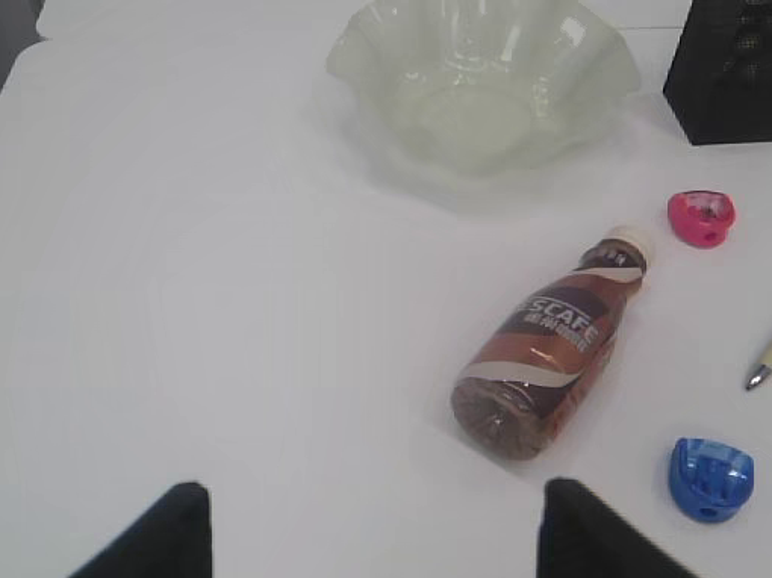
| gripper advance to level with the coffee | 9 in |
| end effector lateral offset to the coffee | Right: 4 in |
